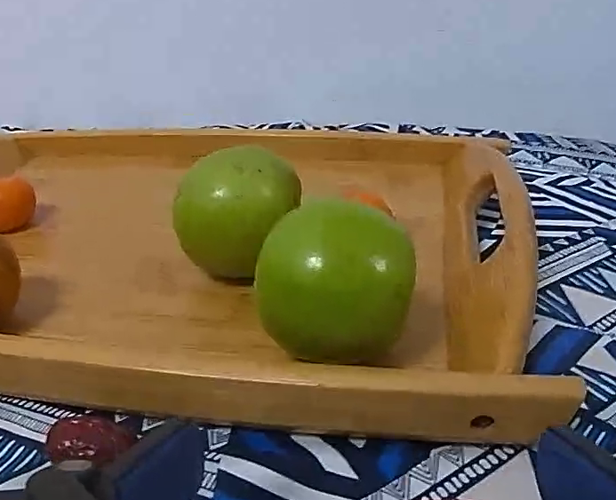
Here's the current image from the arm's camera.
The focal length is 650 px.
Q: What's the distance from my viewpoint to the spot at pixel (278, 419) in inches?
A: 8.4 inches
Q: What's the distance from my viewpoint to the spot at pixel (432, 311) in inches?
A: 10.8 inches
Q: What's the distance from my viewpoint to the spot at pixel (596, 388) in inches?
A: 9.3 inches
